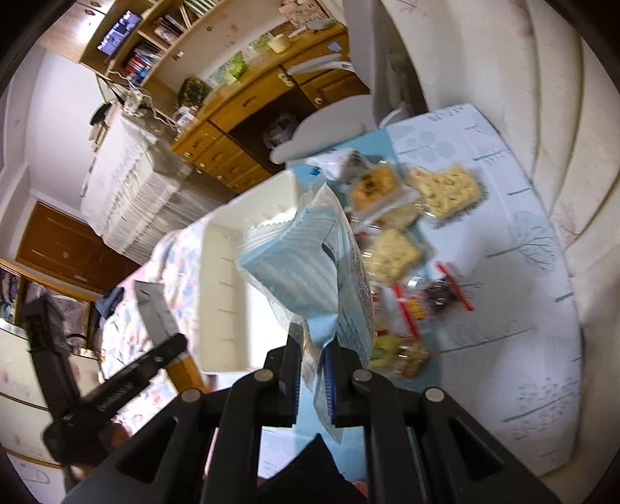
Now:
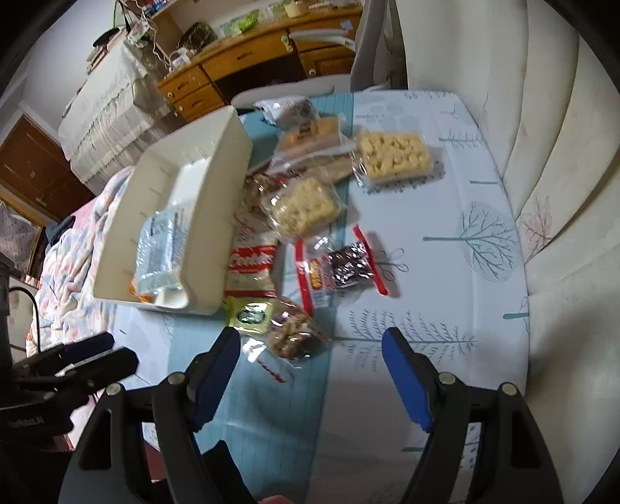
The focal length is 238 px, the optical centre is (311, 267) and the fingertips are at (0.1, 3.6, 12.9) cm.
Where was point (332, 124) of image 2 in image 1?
[390, 174]
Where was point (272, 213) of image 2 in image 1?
[365, 266]
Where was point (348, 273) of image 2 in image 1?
[442, 302]
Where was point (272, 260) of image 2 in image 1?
[379, 305]
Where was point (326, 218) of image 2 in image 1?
[412, 261]
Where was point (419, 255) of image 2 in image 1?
[487, 271]
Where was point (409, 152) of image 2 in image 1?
[459, 186]
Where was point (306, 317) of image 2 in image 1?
[420, 344]
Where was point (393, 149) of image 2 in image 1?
[447, 187]
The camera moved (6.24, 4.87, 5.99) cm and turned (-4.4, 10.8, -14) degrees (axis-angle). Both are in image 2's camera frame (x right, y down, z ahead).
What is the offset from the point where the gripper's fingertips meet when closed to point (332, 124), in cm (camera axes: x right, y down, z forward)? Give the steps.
Same point in image 1: (390, 174)
Lens distortion: too large to triangulate
Estimated depth ≈ 26.8 cm
Right of the camera ≈ 2.8 cm
Down from the camera ≈ -18.6 cm
From the fingertips = (right, down, depth) - fingertips = (2.8, -18.6, 26.8) - (0.1, 3.6, 12.9) = (2.7, -22.2, 13.9) cm
Is that point where the fingertips would close? no
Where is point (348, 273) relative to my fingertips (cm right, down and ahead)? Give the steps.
Same point in image 1: (442, 302)
Lens distortion: too large to triangulate
Estimated depth ≈ 23.3 cm
Right of the camera = (x - centre x) * depth / focal length = (348 - 311) * 23.3 / 238 = 3.6 cm
Down from the camera = (y - centre y) * depth / focal length = (273 - 267) * 23.3 / 238 = 0.6 cm
From the fingertips = (right, down, depth) - fingertips = (3.6, 0.6, 23.3) - (0.1, 3.6, 12.9) = (3.5, -3.0, 10.4) cm
Is that point where the fingertips would close? no
